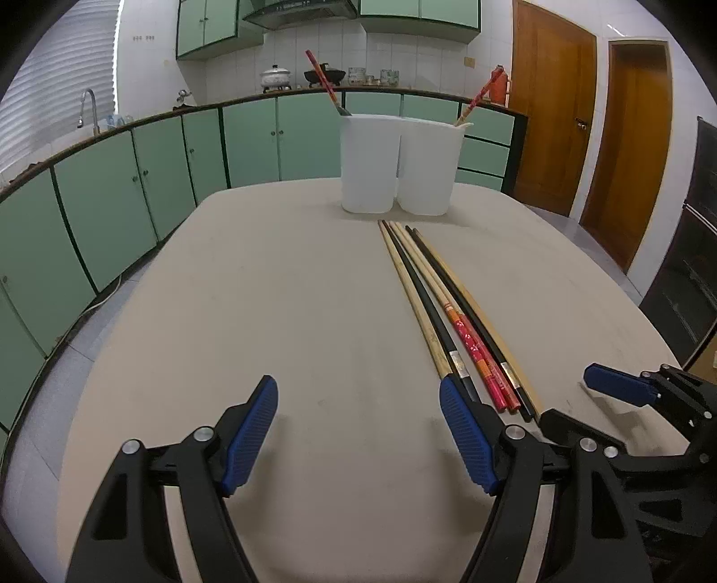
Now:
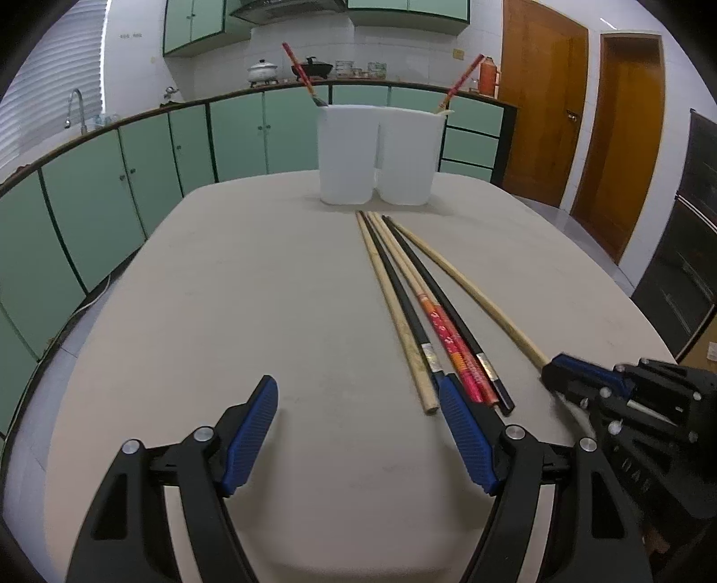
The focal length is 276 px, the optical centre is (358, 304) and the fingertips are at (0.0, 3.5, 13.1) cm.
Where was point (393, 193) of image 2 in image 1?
[413, 203]
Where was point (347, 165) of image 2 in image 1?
[369, 175]
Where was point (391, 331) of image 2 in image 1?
[419, 339]
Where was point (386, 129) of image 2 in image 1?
[408, 140]
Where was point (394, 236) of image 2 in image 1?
[417, 246]
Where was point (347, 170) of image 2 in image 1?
[370, 180]
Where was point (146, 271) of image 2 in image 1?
[165, 275]
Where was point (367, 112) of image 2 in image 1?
[390, 123]
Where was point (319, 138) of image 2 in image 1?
[342, 147]
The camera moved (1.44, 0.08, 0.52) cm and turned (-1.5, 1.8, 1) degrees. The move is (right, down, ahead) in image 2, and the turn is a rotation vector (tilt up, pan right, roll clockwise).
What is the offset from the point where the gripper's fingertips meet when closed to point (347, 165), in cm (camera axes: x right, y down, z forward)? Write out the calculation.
In image 1: (369, 175)
Lens distortion: too large to triangulate
Depth by eye: about 28.6 cm
Right of the camera: about -1.3 cm
Down from the camera: about -15.9 cm
From the fingertips = (right, down, depth) - fingertips = (-1.3, -15.9, 28.6) - (0.0, 3.5, 13.1) = (-1.3, -19.4, 15.5) cm
Between the fingers? no
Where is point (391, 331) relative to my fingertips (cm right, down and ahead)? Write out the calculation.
In image 1: (419, 339)
Lens distortion: too large to triangulate
Depth by eye: about 17.6 cm
Right of the camera = (x - centre x) * depth / focal length = (391 - 358) * 17.6 / 276 = 2.1 cm
Down from the camera = (y - centre y) * depth / focal length = (331 - 304) * 17.6 / 276 = 1.7 cm
From the fingertips = (right, down, depth) - fingertips = (2.1, 1.7, 17.6) - (0.0, 3.5, 13.1) = (2.1, -1.8, 4.5) cm
Between the fingers? no
